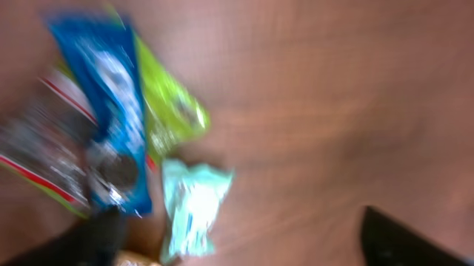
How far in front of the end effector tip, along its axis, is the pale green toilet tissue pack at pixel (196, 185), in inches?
It's 6.0 in.
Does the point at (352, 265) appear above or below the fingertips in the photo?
The point at (352, 265) appears below the fingertips in the photo.
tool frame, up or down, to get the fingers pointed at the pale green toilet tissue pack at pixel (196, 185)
Shift down.
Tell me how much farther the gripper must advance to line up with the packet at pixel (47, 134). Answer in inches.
4.9 in along the approach axis.
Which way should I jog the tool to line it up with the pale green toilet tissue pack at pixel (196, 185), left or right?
I'd say left.
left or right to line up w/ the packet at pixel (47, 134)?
I'm going with left.
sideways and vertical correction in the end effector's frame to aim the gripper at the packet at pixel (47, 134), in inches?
The gripper should go 6.9 in to the left and 1.0 in down.
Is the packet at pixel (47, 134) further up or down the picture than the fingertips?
In the picture, the packet at pixel (47, 134) appears further up.
